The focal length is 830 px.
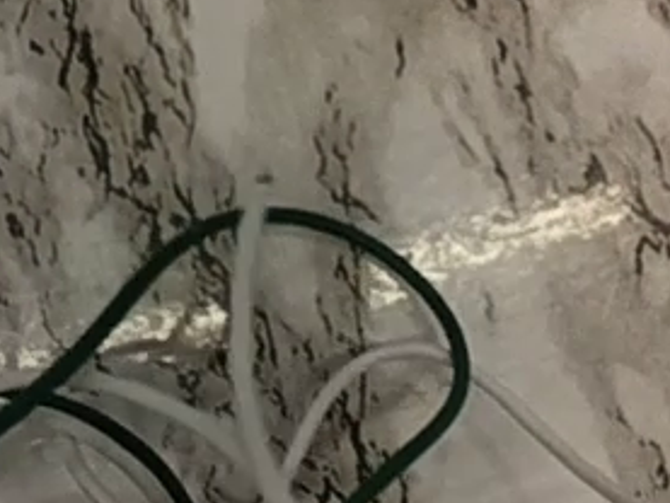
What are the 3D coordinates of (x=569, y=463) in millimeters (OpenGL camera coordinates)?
(30, -27, -102)

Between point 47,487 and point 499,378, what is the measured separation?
0.058 m

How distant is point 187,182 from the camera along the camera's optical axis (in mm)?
102

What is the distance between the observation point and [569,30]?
105 mm

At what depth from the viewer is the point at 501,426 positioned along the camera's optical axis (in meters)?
0.102

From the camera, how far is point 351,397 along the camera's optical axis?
10.1 centimetres

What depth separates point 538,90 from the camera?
105 millimetres

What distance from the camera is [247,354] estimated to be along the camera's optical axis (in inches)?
3.97

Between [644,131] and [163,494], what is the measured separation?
0.252 feet

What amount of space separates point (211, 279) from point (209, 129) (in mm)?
19

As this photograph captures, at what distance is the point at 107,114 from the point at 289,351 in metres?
0.037

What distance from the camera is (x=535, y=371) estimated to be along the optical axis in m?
0.103

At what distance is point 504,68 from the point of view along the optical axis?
0.105 m

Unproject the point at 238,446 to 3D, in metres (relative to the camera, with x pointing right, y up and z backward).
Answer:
(-0.011, -0.024, -0.100)

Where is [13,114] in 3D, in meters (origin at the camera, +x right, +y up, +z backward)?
(-0.041, 0.018, -0.101)

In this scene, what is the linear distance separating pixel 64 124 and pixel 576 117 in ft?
0.217

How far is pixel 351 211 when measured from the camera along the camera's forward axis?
103mm

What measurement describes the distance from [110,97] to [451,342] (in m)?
0.052
